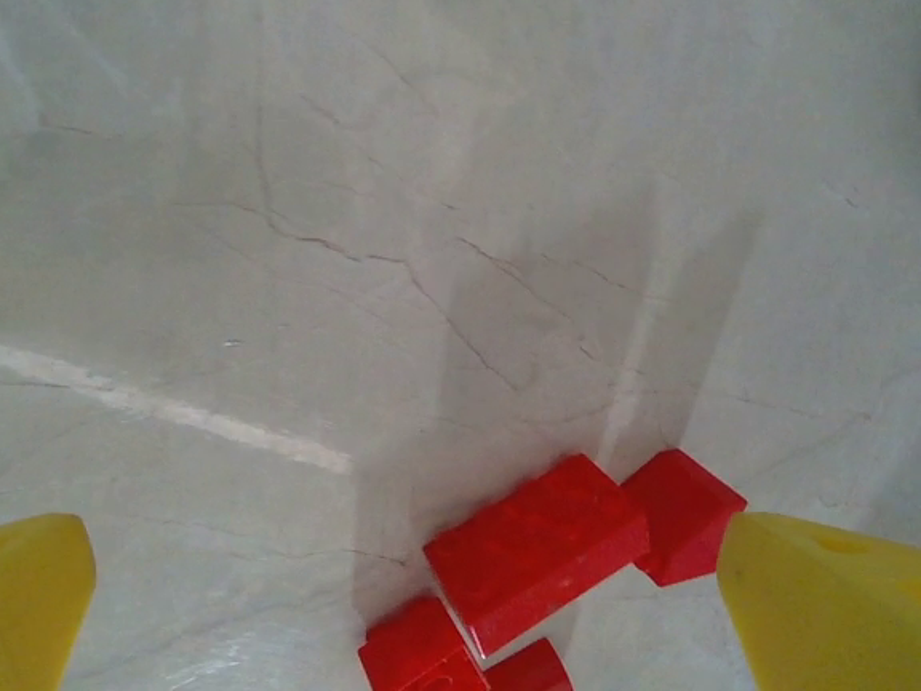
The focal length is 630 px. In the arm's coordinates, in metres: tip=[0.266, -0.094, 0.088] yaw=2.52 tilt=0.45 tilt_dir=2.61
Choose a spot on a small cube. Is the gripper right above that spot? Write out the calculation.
Small cube: pixel (688, 506)
Where the gripper would land: (273, 348)
Error right in the picture ≈ 0.131 m
Error up in the picture ≈ -0.080 m
Picture right, in the arm's axes = (cos(yaw), sin(yaw)) = (cos(2.52), sin(2.52)) = (-0.813, 0.582)
Picture up, in the arm's axes = (-sin(yaw), cos(yaw)) = (-0.582, -0.813)
Move = error right · picture right + error up · picture up = 0.131 · (-0.813, 0.582) + (-0.080) · (-0.582, -0.813) = (-0.060, 0.141) m
Target = tip + move = (0.266, -0.094) + (-0.060, 0.141) = (0.206, 0.047) m
Distance to move = √((-0.060)² + 0.141²) = 0.153 m
Lined up (within 0.02 m)? 0.153 ≥ 0.02, so no
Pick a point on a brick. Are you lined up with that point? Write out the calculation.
Brick: pixel (534, 547)
Where the gripper would land: (273, 348)
Error right in the picture ≈ 0.067 m
Error up in the picture ≈ -0.073 m
Picture right, in the arm's axes = (cos(yaw), sin(yaw)) = (cos(2.52), sin(2.52)) = (-0.813, 0.582)
Picture up, in the arm's axes = (-sin(yaw), cos(yaw)) = (-0.582, -0.813)
Move = error right · picture right + error up · picture up = 0.067 · (-0.813, 0.582) + (-0.073) · (-0.582, -0.813) = (-0.012, 0.098) m
Target = tip + move = (0.266, -0.094) + (-0.012, 0.098) = (0.254, 0.004) m
Distance to move = √((-0.012)² + 0.098²) = 0.099 m
Lined up (within 0.02 m)? 0.099 ≥ 0.02, so no
